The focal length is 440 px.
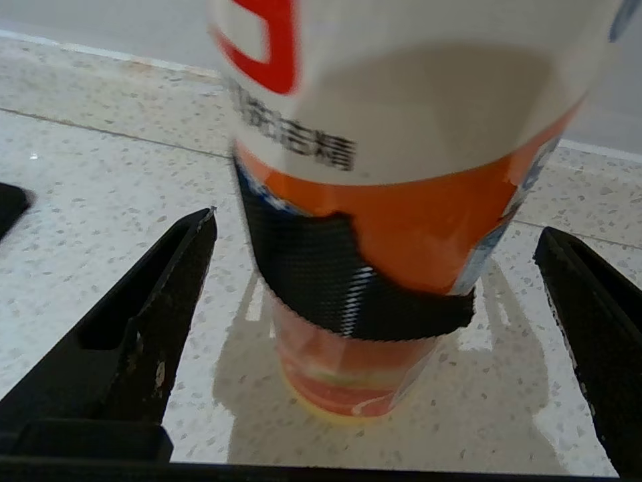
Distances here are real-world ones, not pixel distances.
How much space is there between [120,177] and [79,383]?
0.607ft

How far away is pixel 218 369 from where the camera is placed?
179 mm

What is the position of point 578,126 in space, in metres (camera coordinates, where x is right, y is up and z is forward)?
(0.131, 0.059, 0.217)

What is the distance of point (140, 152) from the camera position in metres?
0.25

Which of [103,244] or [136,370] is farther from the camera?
[103,244]

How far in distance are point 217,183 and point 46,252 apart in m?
0.09

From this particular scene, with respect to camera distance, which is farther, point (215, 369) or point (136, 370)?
point (215, 369)

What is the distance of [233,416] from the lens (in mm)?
170

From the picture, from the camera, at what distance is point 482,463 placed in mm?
159

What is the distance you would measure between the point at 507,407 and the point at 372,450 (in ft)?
0.19

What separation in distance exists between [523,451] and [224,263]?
148mm

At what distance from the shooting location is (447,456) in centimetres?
16.1

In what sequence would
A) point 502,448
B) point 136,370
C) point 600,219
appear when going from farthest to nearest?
1. point 600,219
2. point 502,448
3. point 136,370

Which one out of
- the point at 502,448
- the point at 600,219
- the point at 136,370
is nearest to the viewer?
the point at 136,370

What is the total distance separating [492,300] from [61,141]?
9.58 inches

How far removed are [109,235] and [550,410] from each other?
21.2cm

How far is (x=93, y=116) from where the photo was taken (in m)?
0.25

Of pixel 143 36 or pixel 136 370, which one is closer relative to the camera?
pixel 136 370

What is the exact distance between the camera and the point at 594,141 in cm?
22.0

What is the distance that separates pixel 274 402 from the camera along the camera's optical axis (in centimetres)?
17.2

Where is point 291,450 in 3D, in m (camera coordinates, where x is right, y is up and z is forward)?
(-0.011, -0.079, 0.163)

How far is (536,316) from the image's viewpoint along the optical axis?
19.2 centimetres

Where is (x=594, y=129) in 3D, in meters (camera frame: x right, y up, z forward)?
(0.139, 0.056, 0.215)
